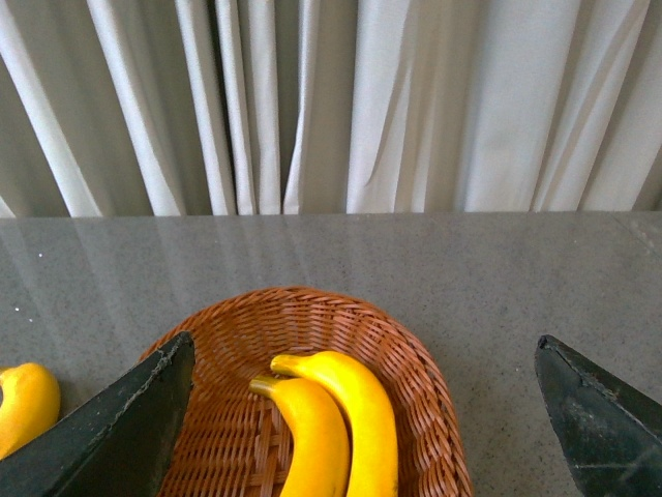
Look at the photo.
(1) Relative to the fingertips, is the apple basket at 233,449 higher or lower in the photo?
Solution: Lower.
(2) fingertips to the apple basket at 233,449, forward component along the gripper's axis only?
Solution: 11.6 centimeters.
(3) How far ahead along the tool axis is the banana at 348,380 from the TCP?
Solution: 14.9 centimeters.
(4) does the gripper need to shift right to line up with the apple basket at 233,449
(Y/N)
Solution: N.
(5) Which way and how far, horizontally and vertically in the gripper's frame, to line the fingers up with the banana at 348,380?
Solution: Right: 0.5 centimeters; down: 17.3 centimeters.
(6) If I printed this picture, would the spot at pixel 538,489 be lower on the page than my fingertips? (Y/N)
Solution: Y.
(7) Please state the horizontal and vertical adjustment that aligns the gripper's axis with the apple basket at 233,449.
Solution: Left: 8.2 centimeters; down: 21.2 centimeters.
